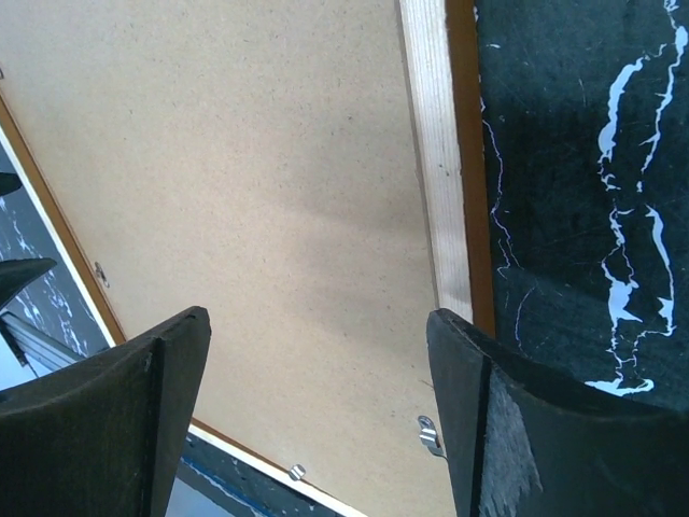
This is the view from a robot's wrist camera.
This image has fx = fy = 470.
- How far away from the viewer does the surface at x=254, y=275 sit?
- approx. 23.5 centimetres
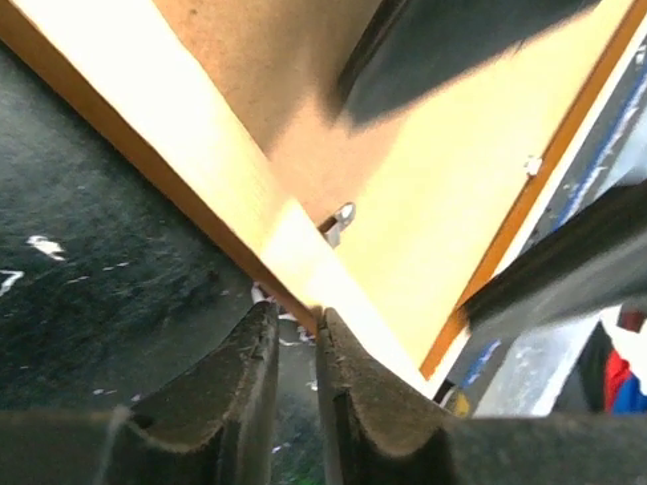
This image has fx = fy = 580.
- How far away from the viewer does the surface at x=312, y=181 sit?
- approx. 14.1 centimetres
